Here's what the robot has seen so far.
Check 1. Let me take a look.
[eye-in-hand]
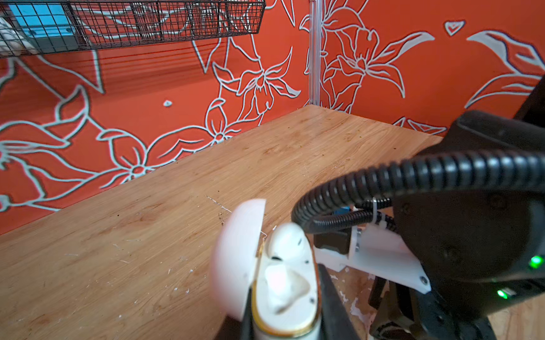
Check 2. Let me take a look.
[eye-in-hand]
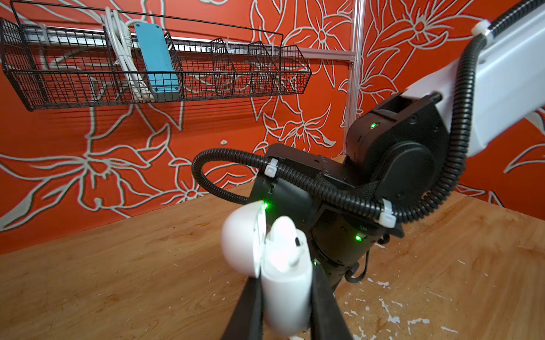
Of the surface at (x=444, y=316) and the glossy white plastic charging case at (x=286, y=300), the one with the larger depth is the surface at (x=444, y=316).
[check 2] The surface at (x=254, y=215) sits 3.3 inches from the camera.
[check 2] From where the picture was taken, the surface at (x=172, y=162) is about 24.3 inches away.
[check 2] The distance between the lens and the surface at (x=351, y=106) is 35.7 inches.
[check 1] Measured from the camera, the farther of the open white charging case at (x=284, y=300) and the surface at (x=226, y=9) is the surface at (x=226, y=9).
